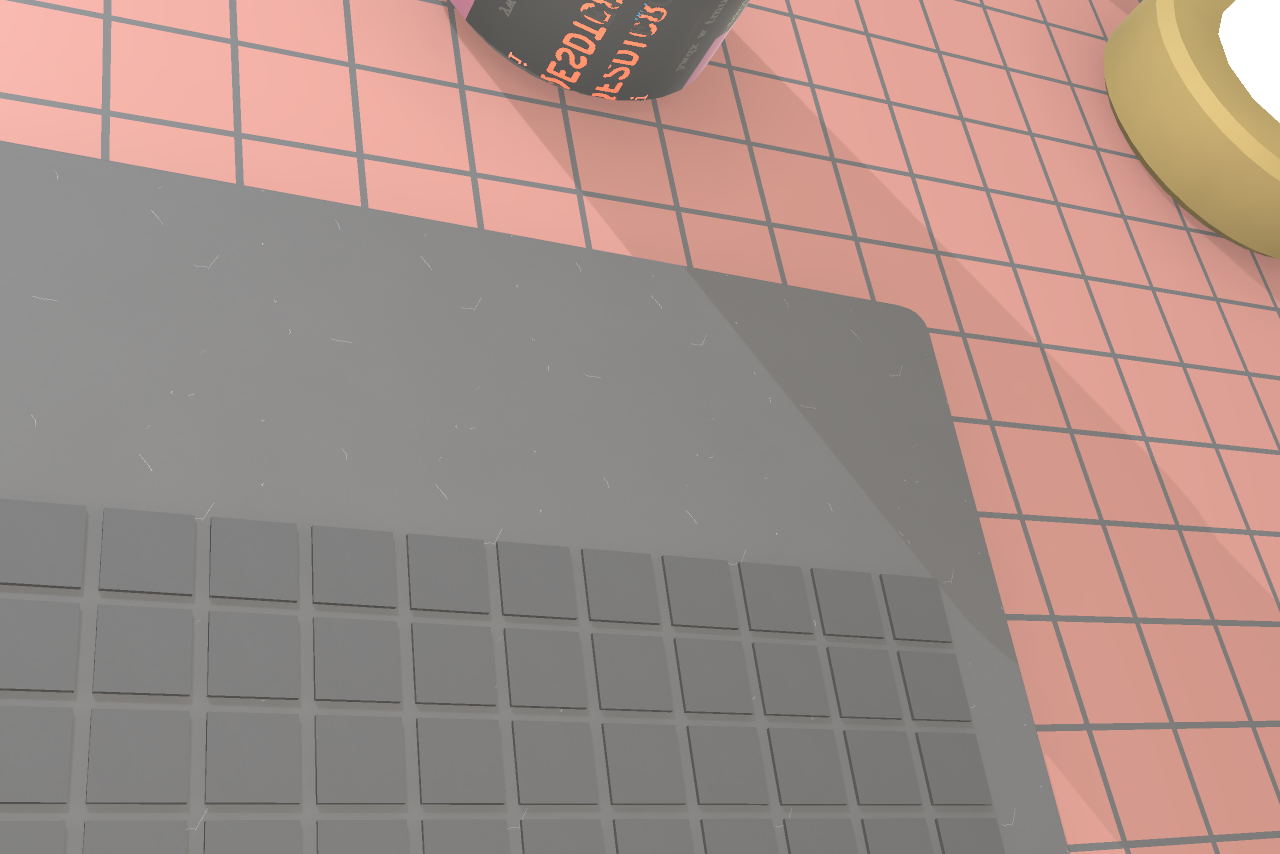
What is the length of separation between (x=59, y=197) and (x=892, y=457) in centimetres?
19.9

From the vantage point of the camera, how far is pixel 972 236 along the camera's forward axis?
17.27 inches

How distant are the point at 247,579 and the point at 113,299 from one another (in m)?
0.064

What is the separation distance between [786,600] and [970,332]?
0.131 meters

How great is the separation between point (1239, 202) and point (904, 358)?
17.7cm

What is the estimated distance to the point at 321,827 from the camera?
9.89 inches

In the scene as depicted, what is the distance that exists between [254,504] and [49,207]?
0.245ft

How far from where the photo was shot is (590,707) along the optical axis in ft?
0.942

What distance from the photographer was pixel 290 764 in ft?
0.834

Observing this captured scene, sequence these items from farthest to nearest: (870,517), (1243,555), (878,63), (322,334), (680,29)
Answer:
(878,63)
(1243,555)
(680,29)
(870,517)
(322,334)

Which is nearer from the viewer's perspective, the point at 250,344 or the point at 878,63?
the point at 250,344

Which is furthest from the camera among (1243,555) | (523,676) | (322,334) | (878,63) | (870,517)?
(878,63)

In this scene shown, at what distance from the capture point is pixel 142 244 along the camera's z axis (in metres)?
0.296

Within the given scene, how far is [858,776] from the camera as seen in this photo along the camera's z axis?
306 millimetres

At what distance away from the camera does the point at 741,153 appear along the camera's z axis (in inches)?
16.19

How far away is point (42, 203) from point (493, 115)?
123 millimetres

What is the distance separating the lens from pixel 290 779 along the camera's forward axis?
0.253 metres

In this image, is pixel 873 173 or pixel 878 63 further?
pixel 878 63

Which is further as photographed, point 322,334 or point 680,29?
point 680,29

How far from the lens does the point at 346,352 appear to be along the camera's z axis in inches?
11.97

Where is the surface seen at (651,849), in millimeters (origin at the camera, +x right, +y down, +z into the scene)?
(2, 80, 276)

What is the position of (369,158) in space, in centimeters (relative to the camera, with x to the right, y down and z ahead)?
(-6.5, -6.5, 35.0)

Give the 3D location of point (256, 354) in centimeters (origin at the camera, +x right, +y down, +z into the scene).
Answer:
(-7.8, -1.5, 29.4)
